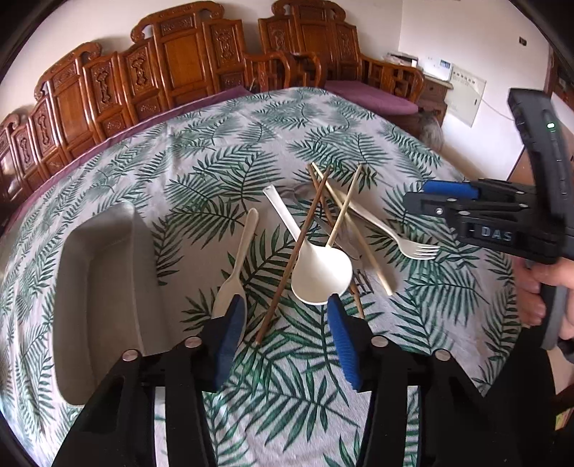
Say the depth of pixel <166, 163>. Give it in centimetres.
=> The depth is 33.9 cm.
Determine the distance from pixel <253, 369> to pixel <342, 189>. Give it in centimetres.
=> Straight line: 23.8 cm.
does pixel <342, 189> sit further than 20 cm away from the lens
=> Yes
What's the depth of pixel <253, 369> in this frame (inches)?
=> I'd say 6.2 in.
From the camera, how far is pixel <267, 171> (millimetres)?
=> Roughly 306 mm from the viewpoint.
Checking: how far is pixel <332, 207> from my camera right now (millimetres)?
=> 261 mm, roughly.
